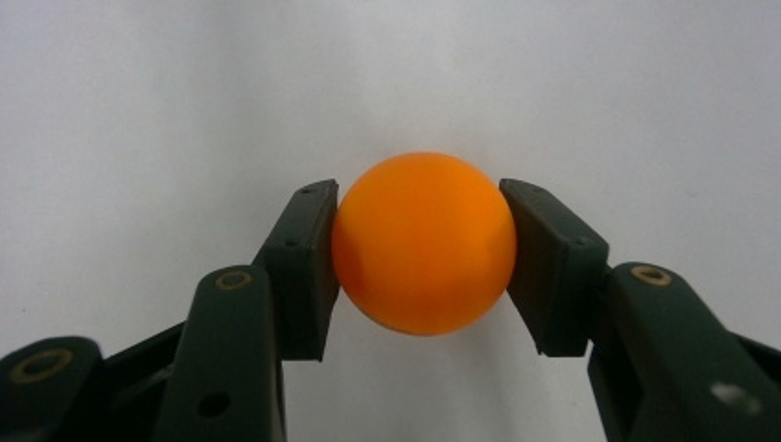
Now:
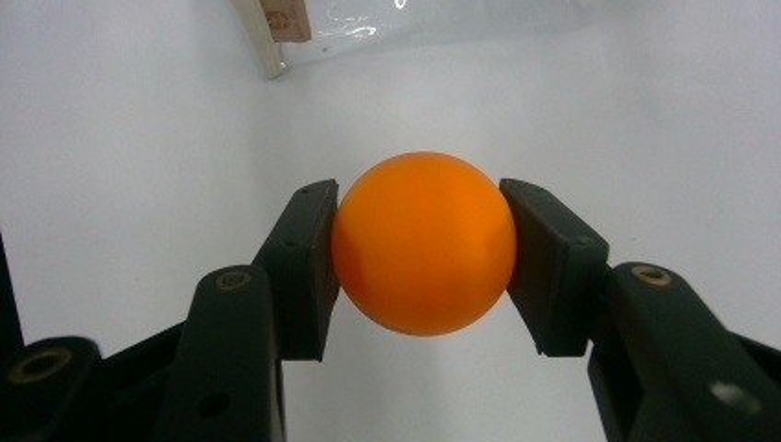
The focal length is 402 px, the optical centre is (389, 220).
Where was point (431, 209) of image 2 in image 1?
moved
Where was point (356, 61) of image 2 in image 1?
out of view
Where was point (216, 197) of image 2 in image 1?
[142, 172]
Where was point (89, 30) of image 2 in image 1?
out of view
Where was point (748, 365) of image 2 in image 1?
on the gripper
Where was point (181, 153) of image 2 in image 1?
[82, 102]
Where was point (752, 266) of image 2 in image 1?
out of view
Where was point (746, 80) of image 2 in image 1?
out of view
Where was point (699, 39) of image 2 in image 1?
out of view
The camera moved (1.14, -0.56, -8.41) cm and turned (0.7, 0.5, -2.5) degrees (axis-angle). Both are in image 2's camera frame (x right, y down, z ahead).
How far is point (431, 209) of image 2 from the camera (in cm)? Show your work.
Match in image 1: it moved, so can't triangulate
Depth ≈ 8.6 cm
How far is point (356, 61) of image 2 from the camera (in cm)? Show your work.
Match in image 1: out of view, so can't triangulate
Depth ≈ 21.3 cm
